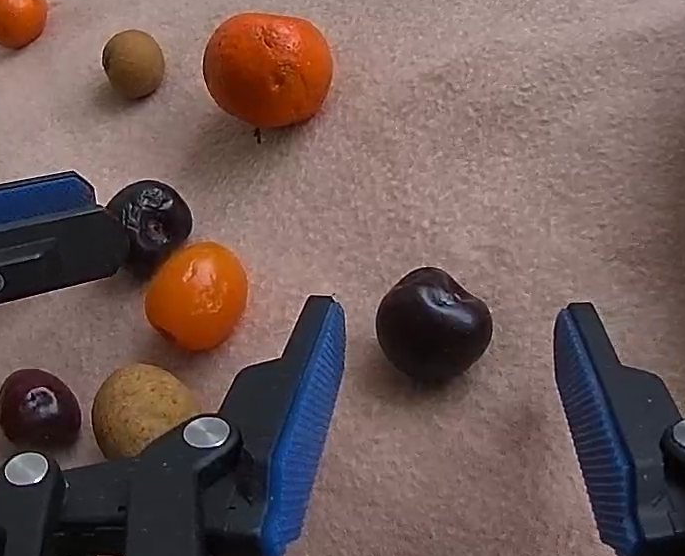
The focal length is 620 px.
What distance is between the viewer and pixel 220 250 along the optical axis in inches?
6.18

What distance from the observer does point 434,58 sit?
0.19 meters

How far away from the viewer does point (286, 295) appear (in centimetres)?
16.3

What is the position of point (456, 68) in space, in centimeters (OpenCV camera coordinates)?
(3.5, -6.4, 18.0)

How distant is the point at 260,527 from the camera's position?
0.07 metres

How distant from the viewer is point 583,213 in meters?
0.15

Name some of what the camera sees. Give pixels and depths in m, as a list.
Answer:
- dark cherry (433, 322): 0.129 m

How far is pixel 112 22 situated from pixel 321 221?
16.8 cm

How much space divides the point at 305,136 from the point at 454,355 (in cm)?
9.1

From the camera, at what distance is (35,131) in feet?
0.77

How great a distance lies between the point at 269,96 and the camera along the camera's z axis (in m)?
0.17

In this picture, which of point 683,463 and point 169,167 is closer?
point 683,463

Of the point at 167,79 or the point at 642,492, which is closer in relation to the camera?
the point at 642,492

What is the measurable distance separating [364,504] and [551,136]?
10.9cm

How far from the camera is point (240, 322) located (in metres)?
0.16

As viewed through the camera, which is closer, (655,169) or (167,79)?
(655,169)

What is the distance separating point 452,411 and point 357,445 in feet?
0.07

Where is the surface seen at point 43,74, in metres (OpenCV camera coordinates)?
(-0.145, -0.088, 0.256)
